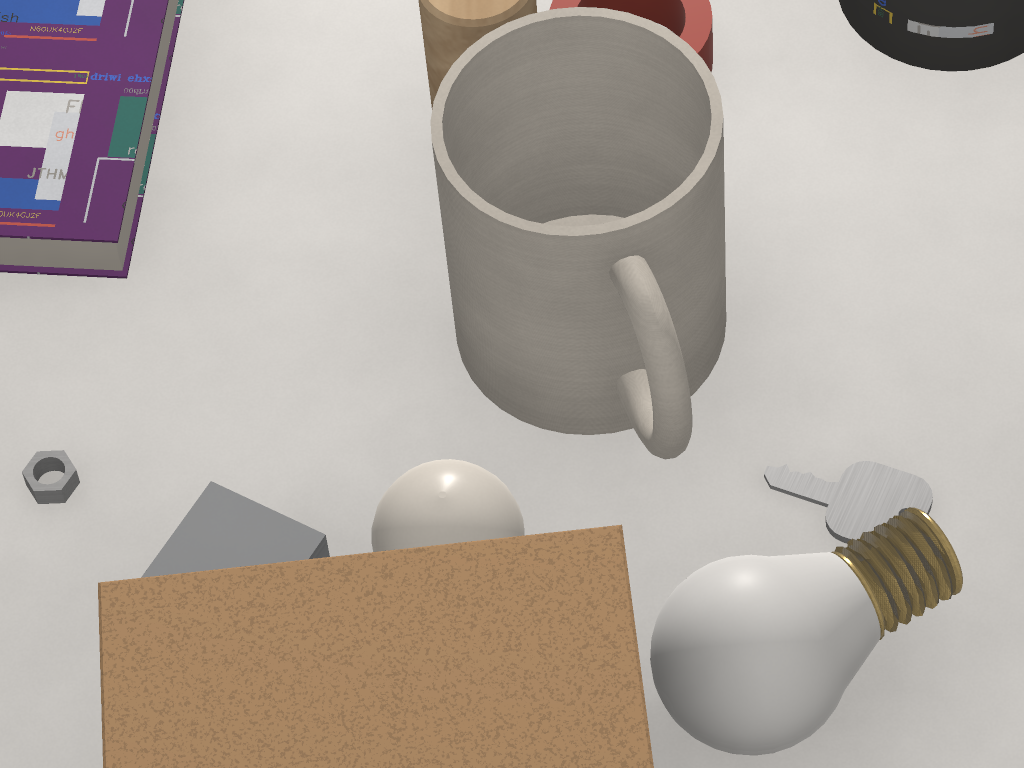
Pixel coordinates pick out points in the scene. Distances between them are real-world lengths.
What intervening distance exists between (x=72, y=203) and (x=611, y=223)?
18.2 cm

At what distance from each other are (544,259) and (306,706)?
142 millimetres

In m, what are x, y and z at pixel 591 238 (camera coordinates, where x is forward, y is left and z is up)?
(0.866, -0.020, 0.036)

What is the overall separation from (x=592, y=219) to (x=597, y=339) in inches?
3.18

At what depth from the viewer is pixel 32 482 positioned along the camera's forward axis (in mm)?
933

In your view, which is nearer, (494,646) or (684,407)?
(494,646)

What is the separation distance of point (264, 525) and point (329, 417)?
67mm

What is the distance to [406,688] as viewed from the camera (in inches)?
31.43

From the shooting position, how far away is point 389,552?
819 millimetres

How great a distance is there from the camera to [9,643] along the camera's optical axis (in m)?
0.912

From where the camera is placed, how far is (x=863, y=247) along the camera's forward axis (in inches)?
38.15

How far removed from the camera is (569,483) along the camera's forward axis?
930 millimetres

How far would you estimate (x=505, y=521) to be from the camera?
2.910 ft

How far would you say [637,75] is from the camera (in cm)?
92.0

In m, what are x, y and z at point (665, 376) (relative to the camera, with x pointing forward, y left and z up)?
(0.866, -0.038, 0.002)

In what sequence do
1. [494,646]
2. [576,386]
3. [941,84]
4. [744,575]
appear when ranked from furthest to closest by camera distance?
[941,84]
[576,386]
[744,575]
[494,646]
